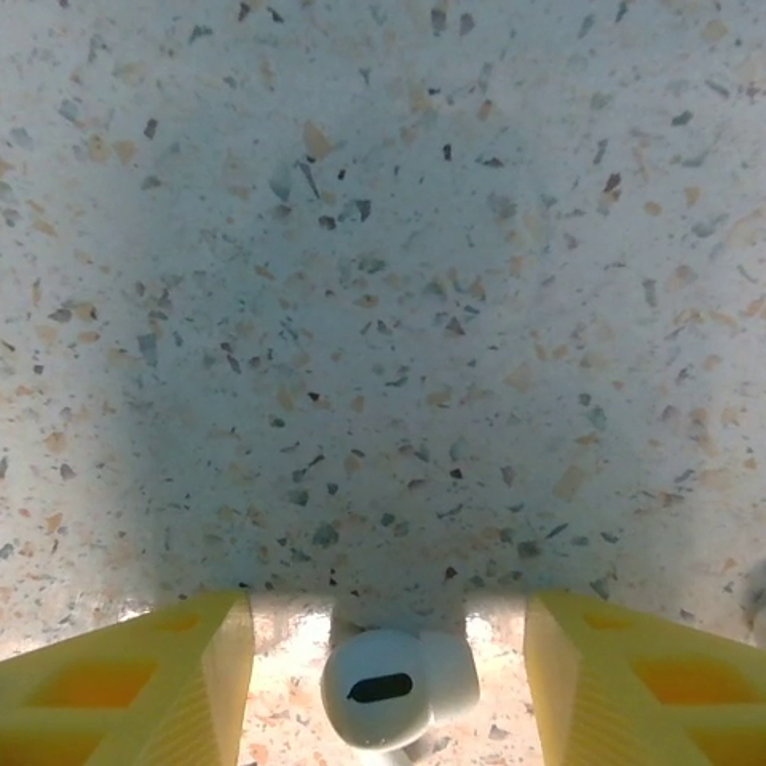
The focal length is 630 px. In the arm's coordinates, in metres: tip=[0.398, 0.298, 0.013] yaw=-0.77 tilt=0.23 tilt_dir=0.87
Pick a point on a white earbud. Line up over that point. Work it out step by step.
White earbud: at (380, 690)
Going straight down, the gripper lands at: (388, 621)
Error right in the picture ≈ -0.001 m
Error up in the picture ≈ -0.002 m
Picture right, in the arm's axes = (cos(yaw), sin(yaw)) = (cos(-0.77), sin(-0.77)) = (0.718, -0.696)
Picture up, in the arm's axes = (-sin(yaw), cos(yaw)) = (0.696, 0.718)
Move = error right * picture right + error up * picture up = -0.001 * (0.718, -0.696) + (-0.002) * (0.696, 0.718) = (-0.002, -0.001) m
New position = tip + move = (0.398, 0.298) + (-0.002, -0.001) = (0.396, 0.297) m
Length of the move = sqrt((-0.002)^2 + (-0.001)^2) = 0.002 m
Lined up before the move (within 0.02 m)? 0.002 < 0.02, so yes
